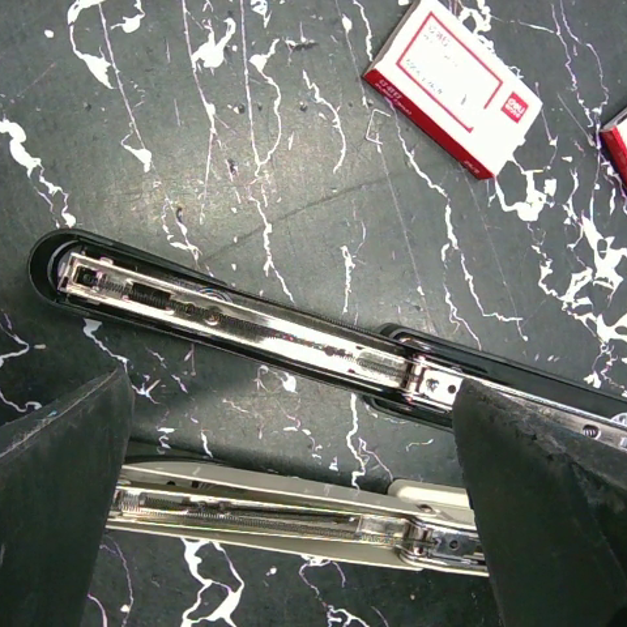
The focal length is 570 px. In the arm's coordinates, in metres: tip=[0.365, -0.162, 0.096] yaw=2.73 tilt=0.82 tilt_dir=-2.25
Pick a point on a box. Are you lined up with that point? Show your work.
Box: pixel (435, 72)
Going straight down, the gripper lands at: (247, 355)
Offset right in the picture ≈ 0.078 m
Offset up in the picture ≈ 0.109 m
Picture right, in the arm's axes = (cos(yaw), sin(yaw)) = (cos(2.73), sin(2.73)) = (-0.916, 0.400)
Picture up, in the arm's axes = (-sin(yaw), cos(yaw)) = (-0.400, -0.916)
Move = offset right * picture right + offset up * picture up = 0.078 * (-0.916, 0.400) + 0.109 * (-0.400, -0.916) = (-0.115, -0.069) m
Goal = tip + move = (0.365, -0.162) + (-0.115, -0.069) = (0.250, -0.231) m
Length of the move = sqrt((-0.115)^2 + (-0.069)^2) = 0.134 m
Lined up (within 0.02 m)? 0.134 >= 0.02, so no
